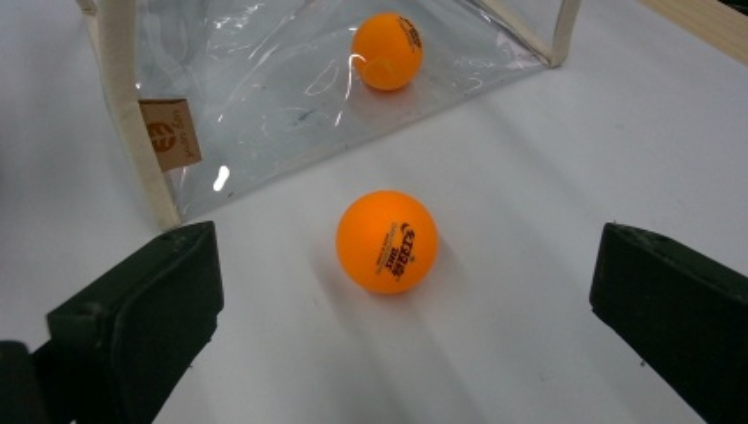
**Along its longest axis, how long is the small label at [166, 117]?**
1.2 in.

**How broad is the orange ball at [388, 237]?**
1.5 in.

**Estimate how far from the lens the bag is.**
9.5 in.

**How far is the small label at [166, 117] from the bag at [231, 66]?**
4.1 in.

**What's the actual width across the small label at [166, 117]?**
0.7 in.

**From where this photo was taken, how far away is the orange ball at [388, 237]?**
5.2 in.

